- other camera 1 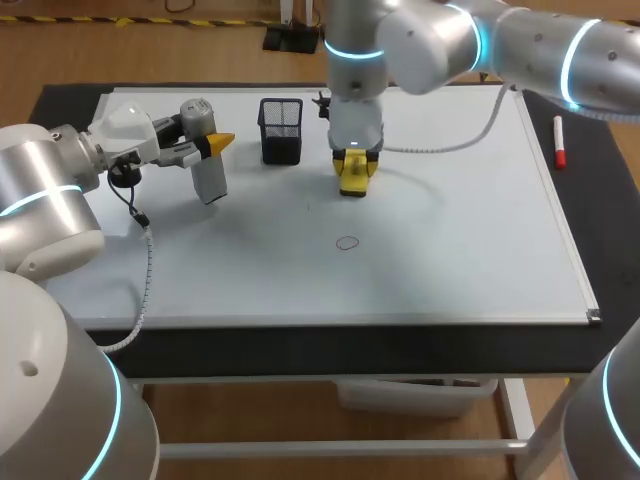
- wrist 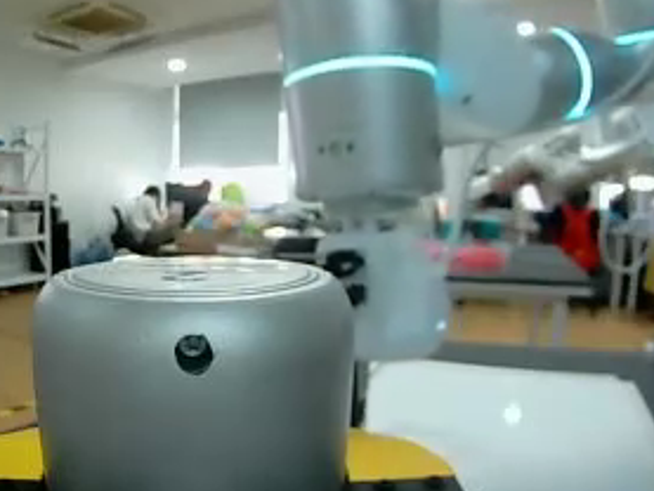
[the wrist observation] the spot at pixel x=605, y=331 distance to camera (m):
3.47
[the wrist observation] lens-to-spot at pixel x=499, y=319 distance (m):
3.68
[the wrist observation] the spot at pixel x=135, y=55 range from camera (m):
4.64
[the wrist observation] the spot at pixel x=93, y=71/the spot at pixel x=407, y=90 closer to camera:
spot at pixel x=407, y=90
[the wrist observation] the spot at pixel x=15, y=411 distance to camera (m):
1.88
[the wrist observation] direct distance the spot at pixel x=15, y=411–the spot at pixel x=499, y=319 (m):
3.27
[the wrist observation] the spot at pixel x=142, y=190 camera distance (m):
5.88
